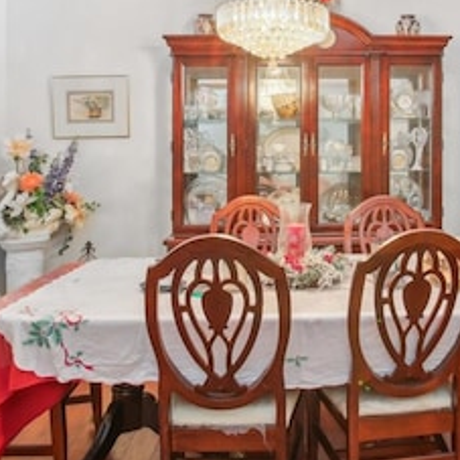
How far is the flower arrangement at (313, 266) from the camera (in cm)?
238.1
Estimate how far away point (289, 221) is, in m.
2.438
